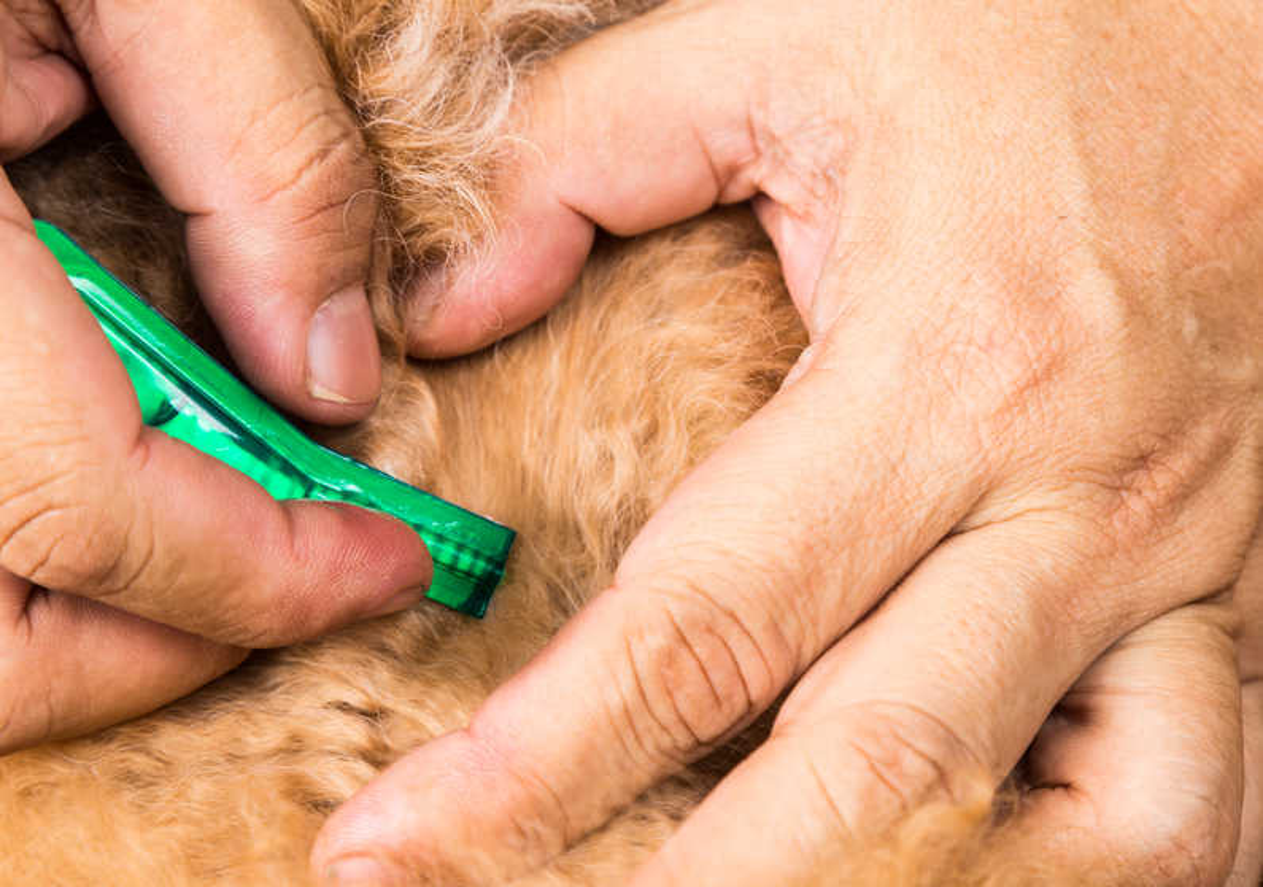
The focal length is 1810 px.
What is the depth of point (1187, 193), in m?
0.206
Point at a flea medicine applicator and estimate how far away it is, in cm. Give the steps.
Pixel: (274, 441)
Edges: (35, 226), (493, 588)
Apparent size = √((493 − 35)² + (588 − 226)²) = 584 px
Physical size ≈ 5.9 cm
Distance from the camera = focal length × physical size ÷ apparent size = 1810 × 5.9 ÷ 584 = 18.3 cm
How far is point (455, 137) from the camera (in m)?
0.203
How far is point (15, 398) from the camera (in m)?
0.161
